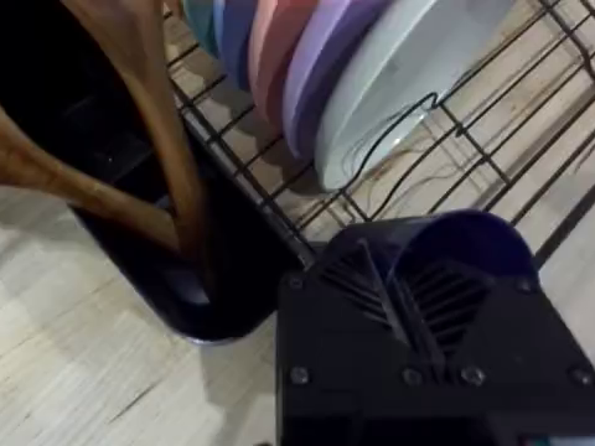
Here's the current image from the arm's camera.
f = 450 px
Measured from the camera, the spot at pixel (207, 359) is twenty-eight centimetres away.
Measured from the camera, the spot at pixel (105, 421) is twenty-five centimetres away.
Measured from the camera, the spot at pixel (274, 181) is thirty-one centimetres away.
